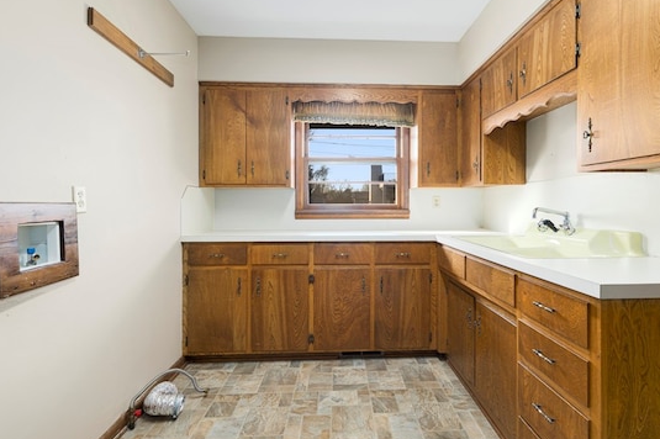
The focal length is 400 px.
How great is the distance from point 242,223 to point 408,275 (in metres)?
1.53

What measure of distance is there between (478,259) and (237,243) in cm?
173

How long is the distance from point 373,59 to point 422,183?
1.09 meters

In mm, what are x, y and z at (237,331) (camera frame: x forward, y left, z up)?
(3015, 682, -831)

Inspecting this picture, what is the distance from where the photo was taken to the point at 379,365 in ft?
9.49

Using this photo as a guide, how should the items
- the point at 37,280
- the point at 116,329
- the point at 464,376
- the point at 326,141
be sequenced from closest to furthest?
the point at 37,280, the point at 116,329, the point at 464,376, the point at 326,141

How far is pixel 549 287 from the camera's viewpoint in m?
1.39

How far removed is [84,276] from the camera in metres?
1.80

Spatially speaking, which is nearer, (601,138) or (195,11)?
(601,138)

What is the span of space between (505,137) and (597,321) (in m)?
1.96

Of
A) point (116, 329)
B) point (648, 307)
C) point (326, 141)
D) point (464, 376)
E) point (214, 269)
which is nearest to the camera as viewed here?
point (648, 307)

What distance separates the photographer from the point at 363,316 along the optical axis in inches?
118

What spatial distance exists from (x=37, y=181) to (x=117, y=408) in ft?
4.04

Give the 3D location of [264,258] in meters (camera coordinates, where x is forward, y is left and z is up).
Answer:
(3.01, 0.48, -0.29)

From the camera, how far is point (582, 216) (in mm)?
2103

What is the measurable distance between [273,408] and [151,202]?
141 centimetres

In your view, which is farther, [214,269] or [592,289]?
[214,269]

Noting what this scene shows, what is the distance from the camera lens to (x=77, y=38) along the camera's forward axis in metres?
1.76

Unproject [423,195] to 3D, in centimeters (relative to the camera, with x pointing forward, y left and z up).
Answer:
(357, -85, 22)

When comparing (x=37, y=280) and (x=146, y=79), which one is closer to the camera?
(x=37, y=280)

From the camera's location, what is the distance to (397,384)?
8.46 ft

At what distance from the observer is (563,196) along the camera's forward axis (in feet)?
7.53

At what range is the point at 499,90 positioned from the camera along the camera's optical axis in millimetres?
2545
